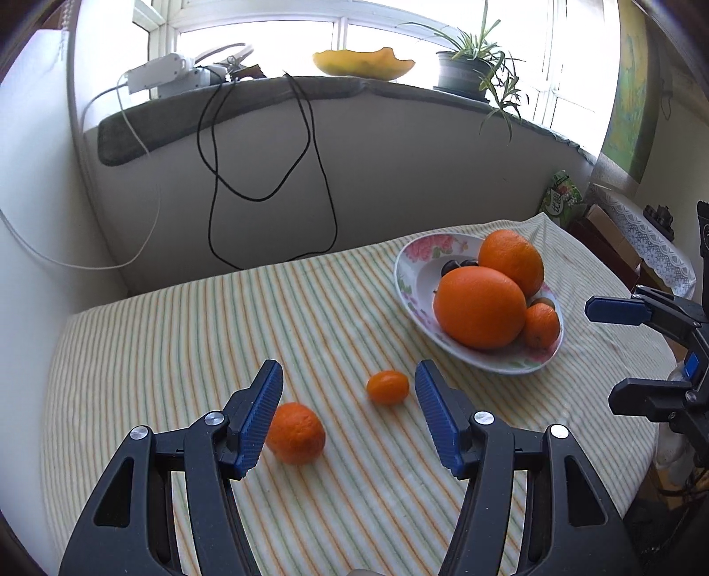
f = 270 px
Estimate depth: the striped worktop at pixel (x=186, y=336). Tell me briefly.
I'd estimate 20.3 cm.
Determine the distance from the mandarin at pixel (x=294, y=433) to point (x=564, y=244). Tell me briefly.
Estimated: 50.3 cm.
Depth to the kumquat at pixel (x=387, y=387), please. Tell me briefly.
The depth is 17.0 cm.
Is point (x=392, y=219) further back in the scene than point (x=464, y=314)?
Yep.
